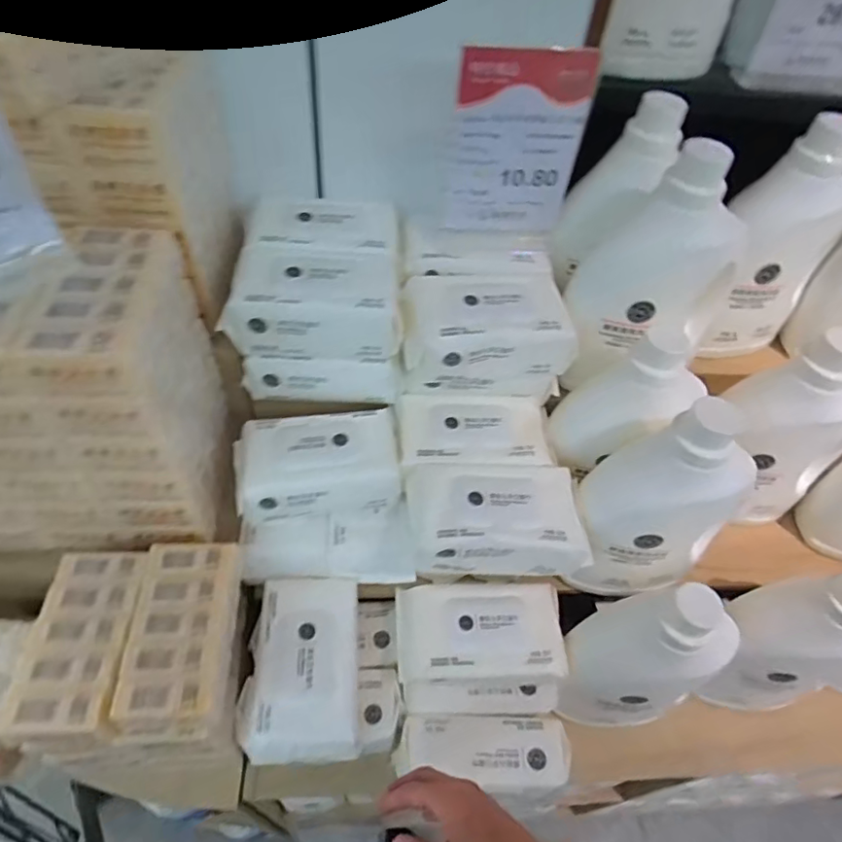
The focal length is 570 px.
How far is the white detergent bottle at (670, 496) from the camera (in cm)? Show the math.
Edges: (563, 580), (753, 460)
Real size ≈ 25.2 cm
Apparent size = √((753 - 563)² + (580 - 460)²) = 225 px
Distance = focal length · real size / apparent size = 570 · 25.2 / 225 = 63.8 cm
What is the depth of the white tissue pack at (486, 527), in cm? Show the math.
Edges: (407, 519), (580, 521)
Real size ≈ 19.5 cm
Apparent size = √((580 - 407)² + (521 - 519)²) = 173 px
Distance = focal length · real size / apparent size = 570 · 19.5 / 173 = 64.2 cm
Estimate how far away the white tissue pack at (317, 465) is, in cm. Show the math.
Edges: (235, 471), (398, 456)
Real size ≈ 20.0 cm
Apparent size = √((398 - 235)² + (471 - 456)²) = 164 px
Distance = focal length · real size / apparent size = 570 · 20.0 / 164 = 69.5 cm
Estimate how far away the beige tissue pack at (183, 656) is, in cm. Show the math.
Edges: (196, 544), (161, 741)
Real size ≈ 20.5 cm
Apparent size = √((196 - 161)² + (741 - 544)²) = 200 px
Distance = focal length · real size / apparent size = 570 · 20.5 / 200 = 58.4 cm
